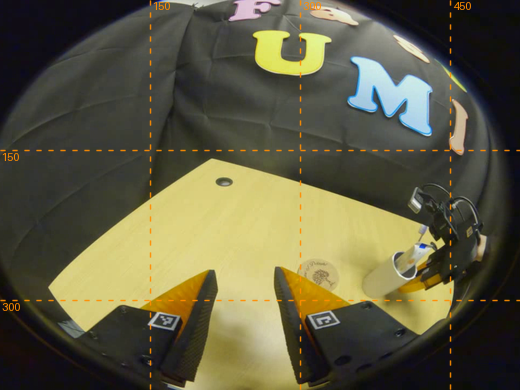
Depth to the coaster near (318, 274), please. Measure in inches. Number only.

14.4

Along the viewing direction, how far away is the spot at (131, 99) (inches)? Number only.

21.3

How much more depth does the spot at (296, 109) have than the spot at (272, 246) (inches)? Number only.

9.3

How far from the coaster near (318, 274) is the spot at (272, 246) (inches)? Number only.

5.7

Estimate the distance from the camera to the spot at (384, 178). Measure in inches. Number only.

26.3

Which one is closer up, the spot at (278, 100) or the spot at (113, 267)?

spot at (113, 267)

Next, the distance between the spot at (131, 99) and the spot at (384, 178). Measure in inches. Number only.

51.0

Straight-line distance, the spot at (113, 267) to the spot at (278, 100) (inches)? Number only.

35.1

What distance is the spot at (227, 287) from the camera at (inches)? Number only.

12.4

